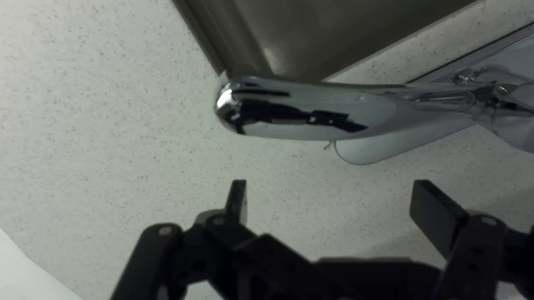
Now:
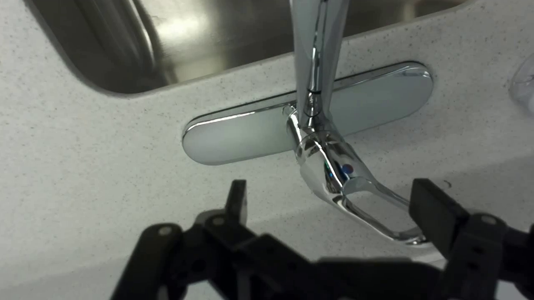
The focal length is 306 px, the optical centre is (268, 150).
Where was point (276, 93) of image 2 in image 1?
[435, 66]
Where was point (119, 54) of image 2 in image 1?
hidden
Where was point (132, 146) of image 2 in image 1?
[281, 156]
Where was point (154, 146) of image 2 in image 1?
[303, 153]
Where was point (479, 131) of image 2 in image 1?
out of view
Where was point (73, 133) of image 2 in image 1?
[226, 152]
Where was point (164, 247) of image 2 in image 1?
on the gripper
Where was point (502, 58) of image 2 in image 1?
out of view
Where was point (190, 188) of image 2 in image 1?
[340, 197]
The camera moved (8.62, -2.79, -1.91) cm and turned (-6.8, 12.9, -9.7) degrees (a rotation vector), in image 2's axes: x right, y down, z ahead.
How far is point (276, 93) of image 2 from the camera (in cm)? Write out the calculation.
In image 1: (435, 66)
Lens distortion: small
Without the rotation = (435, 66) rotated by (6.8, -12.9, 9.7) degrees = (372, 58)
Shift in x = 372 - 276 = 96 px
Pixels from centre = 372 - 268 = 104 px
Depth = (focal length * move right - pixels from centre * move ahead) / shift = (306 * 8.62 - 104 * (-1.91)) / 96 = (2637.72 - (-198.64)) / 96 = 2836.36 / 96 = 29.5 cm
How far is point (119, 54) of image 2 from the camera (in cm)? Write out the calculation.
In image 1: hidden, so can't triangulate
Depth by eye: about 35.9 cm
